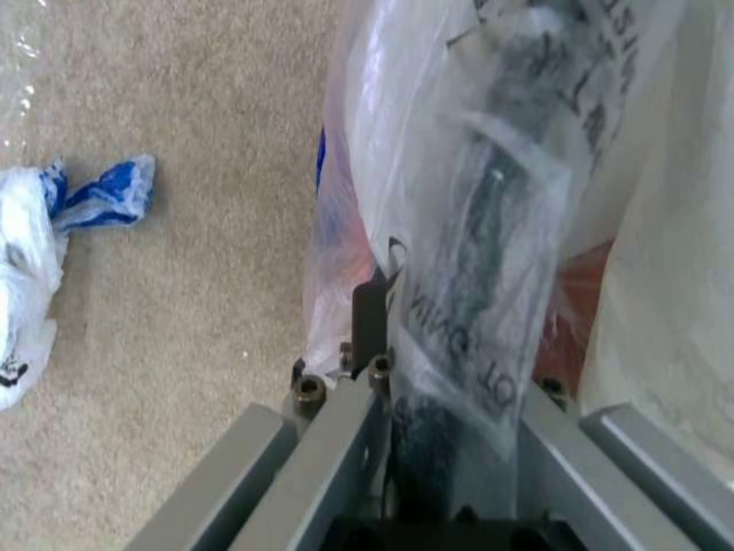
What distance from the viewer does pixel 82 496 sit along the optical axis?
1.122 ft

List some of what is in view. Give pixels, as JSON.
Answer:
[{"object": "bag-covered wall", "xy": [489, 190]}]

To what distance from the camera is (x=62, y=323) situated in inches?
12.69

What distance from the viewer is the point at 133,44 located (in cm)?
30.1

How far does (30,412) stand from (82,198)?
159mm

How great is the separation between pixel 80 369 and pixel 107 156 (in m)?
0.14

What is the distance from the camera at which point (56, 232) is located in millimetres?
294

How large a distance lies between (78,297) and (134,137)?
0.12 m

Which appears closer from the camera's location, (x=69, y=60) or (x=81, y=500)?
(x=69, y=60)

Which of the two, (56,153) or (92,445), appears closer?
(56,153)

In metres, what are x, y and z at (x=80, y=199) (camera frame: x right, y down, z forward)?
(-0.228, -0.045, 0.297)

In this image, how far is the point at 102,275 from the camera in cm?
31.9

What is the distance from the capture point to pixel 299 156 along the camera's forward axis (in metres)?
0.32

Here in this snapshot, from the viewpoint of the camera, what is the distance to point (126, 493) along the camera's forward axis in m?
0.34

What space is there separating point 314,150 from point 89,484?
309 mm

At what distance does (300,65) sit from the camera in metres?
0.31

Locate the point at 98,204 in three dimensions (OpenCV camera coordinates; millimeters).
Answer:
(-212, -42, 293)

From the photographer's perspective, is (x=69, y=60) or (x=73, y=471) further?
(x=73, y=471)
